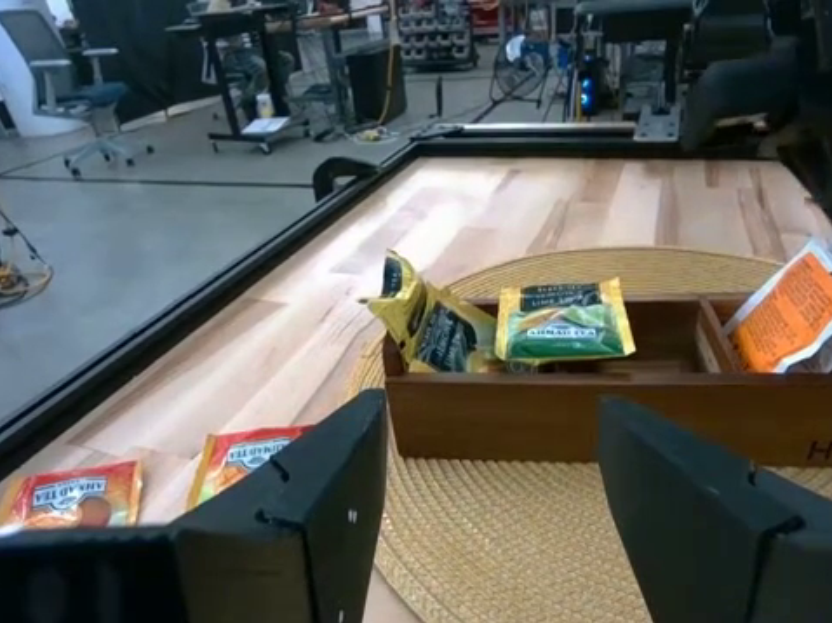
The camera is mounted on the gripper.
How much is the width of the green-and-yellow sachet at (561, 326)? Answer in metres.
0.063 m
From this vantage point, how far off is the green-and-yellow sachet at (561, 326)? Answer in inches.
10.7 in
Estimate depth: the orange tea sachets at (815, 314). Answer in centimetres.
24.0 cm
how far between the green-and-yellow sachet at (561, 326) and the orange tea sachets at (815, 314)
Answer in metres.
0.108 m
